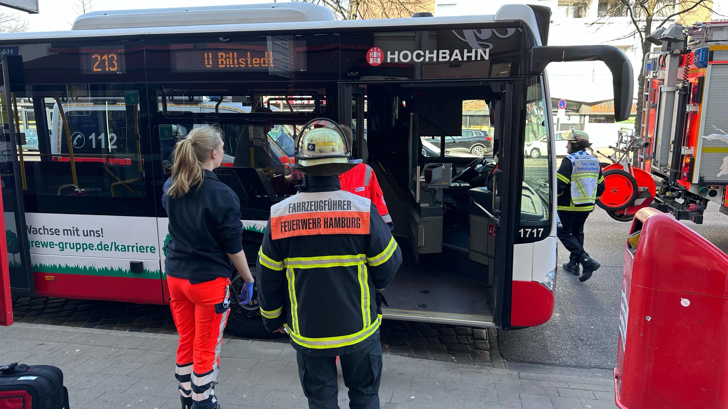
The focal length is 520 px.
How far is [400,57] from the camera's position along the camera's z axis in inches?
166

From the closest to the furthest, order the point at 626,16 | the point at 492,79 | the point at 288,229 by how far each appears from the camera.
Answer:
the point at 288,229 < the point at 492,79 < the point at 626,16

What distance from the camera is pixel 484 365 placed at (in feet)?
14.8

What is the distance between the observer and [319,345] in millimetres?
2484

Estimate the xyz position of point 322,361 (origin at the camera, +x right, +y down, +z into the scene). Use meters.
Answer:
(-0.21, 0.77, 2.55)

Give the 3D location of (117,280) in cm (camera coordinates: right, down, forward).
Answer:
(-232, 72, 488)

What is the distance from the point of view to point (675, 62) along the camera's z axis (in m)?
8.66

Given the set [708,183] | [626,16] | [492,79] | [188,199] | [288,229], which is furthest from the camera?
[626,16]

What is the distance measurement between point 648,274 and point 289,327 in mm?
1863

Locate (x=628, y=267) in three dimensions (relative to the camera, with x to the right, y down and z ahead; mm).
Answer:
(1586, 379, 3109)

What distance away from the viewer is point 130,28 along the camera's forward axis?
187 inches

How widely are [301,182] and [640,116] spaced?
13615 mm

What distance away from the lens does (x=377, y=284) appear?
8.53 ft

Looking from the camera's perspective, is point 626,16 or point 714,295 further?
point 626,16

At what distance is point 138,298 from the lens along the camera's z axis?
488cm

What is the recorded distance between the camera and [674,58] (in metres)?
8.64

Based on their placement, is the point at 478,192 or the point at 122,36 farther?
the point at 478,192

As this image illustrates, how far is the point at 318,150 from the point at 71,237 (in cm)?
361

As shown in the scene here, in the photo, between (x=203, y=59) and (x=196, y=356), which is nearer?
(x=196, y=356)

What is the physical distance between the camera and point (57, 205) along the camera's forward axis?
492 cm

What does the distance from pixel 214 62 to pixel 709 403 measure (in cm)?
424

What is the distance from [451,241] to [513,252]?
1745 mm

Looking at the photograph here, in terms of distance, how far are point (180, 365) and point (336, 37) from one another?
278cm
